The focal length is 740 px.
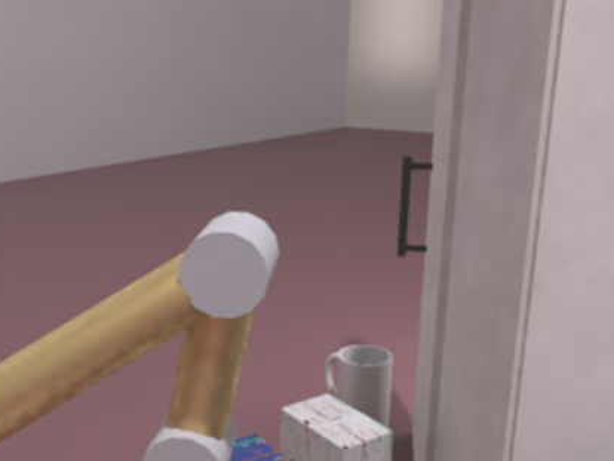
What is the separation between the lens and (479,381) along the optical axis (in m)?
0.569

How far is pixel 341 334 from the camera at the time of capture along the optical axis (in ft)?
4.395

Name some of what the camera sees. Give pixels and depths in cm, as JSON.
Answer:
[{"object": "mug", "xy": [362, 380], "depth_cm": 95.6}]

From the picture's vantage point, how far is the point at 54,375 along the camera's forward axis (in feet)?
1.571

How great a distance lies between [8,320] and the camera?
1371 millimetres

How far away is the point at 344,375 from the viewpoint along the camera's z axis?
3.176 feet

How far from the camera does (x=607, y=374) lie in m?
0.492

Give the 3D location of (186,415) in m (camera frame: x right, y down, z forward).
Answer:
(-0.086, 0.133, 0.524)

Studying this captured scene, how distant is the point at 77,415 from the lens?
3.314 ft

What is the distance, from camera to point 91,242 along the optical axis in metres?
1.965

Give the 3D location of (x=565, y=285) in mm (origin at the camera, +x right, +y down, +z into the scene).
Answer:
(167, 36, 477)
